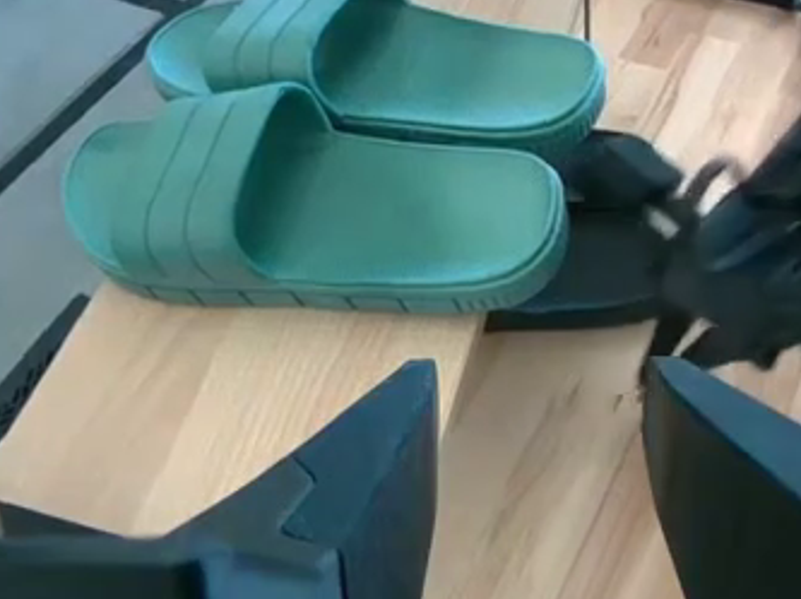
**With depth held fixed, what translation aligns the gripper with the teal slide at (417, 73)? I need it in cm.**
Move the gripper 4.3 cm left and 0.5 cm up.

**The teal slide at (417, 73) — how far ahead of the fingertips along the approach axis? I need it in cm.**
It's 33.7 cm.

